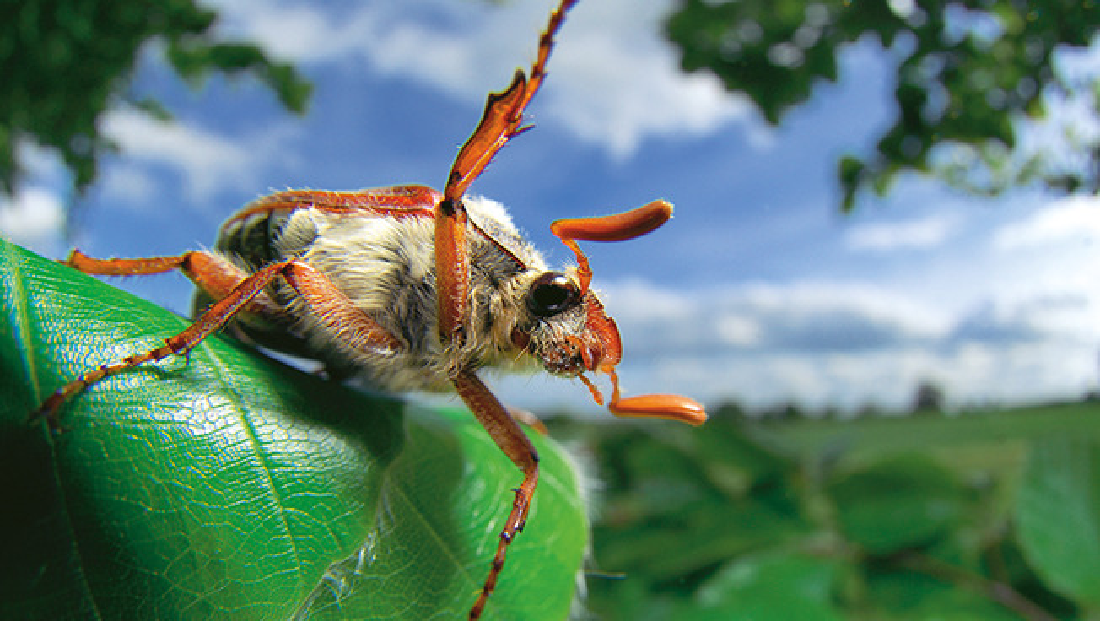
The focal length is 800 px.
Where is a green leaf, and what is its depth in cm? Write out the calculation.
Pixel: (896, 503)
Endpoints: (837, 510), (964, 496)
Apparent span = sqrt((964 - 837)**2 + (510 - 496)**2) = 128 px
Actual span ~ 4.5 cm
Distance = focal length * actual span / apparent span = 800 * 4.5 / 128 = 28.1 cm
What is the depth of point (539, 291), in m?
0.134
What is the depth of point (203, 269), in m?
0.128
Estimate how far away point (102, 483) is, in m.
0.095
